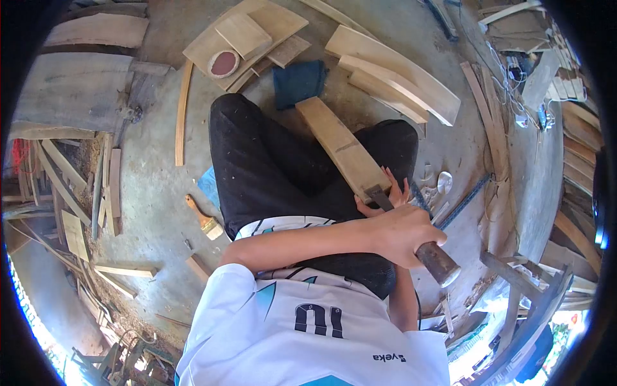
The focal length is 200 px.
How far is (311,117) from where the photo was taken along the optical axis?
0.507 m

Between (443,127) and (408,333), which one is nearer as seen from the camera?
(408,333)

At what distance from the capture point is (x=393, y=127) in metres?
0.474

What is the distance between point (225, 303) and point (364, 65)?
2.152 feet

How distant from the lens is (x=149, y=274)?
0.641 meters

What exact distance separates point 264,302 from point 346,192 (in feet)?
0.990

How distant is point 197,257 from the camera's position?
67.5 centimetres

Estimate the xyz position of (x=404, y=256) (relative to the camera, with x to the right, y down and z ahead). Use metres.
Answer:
(0.137, 0.083, 0.245)

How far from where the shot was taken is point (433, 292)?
0.817 metres

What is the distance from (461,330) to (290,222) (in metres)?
1.741

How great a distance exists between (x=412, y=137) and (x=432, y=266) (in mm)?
390

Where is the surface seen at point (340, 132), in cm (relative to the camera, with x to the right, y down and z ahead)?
(8.6, -15.9, 46.7)

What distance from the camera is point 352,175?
1.387 feet

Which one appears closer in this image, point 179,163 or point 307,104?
point 307,104

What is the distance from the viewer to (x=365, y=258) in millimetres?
316

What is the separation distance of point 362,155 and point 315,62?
366 mm

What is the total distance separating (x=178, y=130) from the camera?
0.557 m

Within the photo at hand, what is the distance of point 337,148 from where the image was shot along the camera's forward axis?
0.456m

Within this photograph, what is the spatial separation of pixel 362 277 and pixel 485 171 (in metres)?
0.884

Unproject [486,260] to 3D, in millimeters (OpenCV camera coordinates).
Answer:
(1105, 390, 784)

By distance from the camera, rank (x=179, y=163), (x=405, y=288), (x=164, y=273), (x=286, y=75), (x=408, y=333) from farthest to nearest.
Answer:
(x=164, y=273)
(x=179, y=163)
(x=286, y=75)
(x=405, y=288)
(x=408, y=333)

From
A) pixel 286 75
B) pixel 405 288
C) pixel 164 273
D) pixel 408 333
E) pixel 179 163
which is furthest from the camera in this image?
pixel 164 273
